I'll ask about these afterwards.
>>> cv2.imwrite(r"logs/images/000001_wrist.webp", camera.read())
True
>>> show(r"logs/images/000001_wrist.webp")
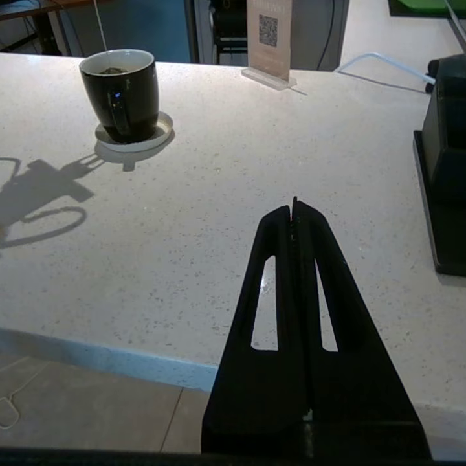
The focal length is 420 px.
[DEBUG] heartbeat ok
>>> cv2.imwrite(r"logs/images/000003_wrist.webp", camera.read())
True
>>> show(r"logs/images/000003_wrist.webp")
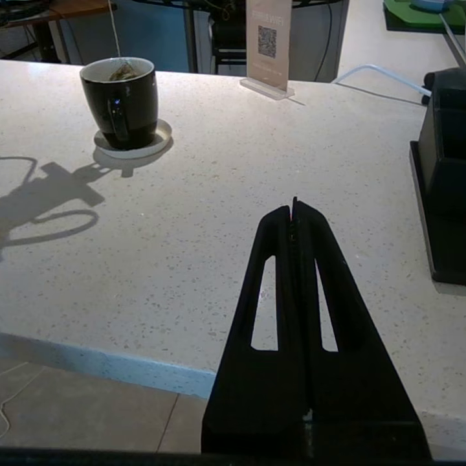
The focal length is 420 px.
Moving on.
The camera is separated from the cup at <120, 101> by 48.9 cm.
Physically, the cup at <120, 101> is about 11.7 cm in length.
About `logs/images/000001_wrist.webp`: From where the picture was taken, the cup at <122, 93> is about 48.0 cm away.
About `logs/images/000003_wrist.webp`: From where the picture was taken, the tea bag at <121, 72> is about 52.0 cm away.
